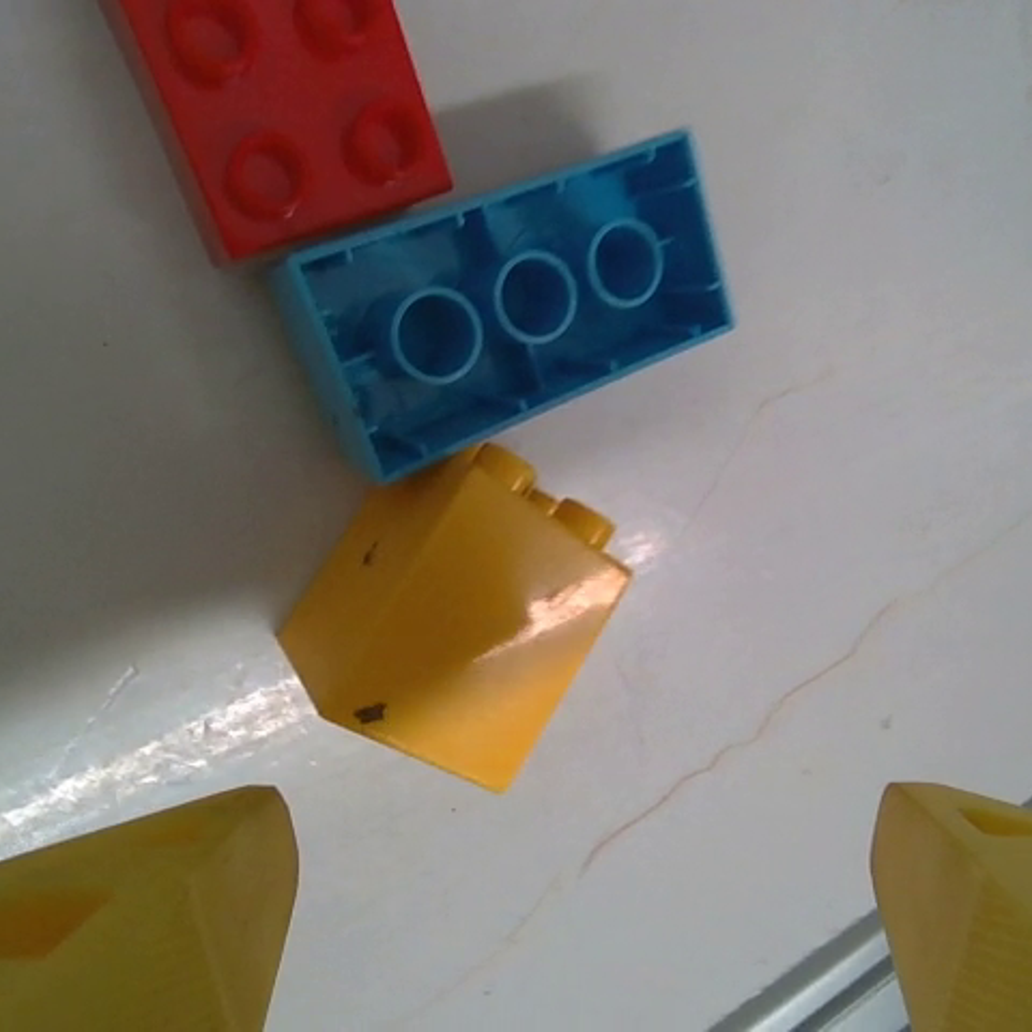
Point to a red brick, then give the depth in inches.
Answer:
x=280, y=108, 4.0 inches
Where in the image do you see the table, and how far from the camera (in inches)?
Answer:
x=912, y=325, 7.4 inches
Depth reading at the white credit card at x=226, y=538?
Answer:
The camera can't see the white credit card from here.
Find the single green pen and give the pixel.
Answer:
I can't see the single green pen here.
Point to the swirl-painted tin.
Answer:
There isn't a swirl-painted tin in this view.
